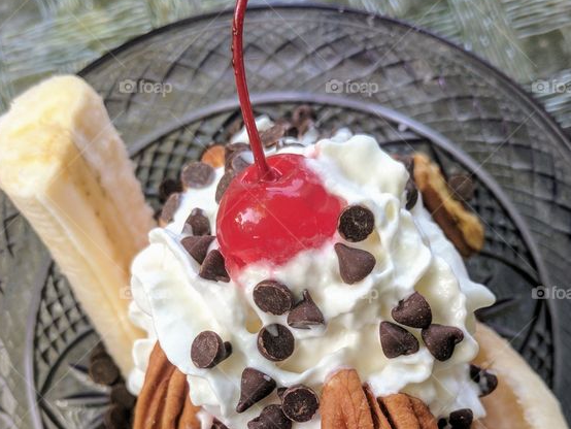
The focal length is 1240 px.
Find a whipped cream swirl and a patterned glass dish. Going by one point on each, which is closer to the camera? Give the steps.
Whipped cream swirl: pixel (336, 298), depth ≈ 21.4 cm
Patterned glass dish: pixel (53, 336), depth ≈ 26.1 cm
Compare the depths: 21.4 < 26.1
Closer to the camera: whipped cream swirl
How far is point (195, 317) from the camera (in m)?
0.218
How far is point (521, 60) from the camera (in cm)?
29.2
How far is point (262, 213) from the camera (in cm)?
20.8
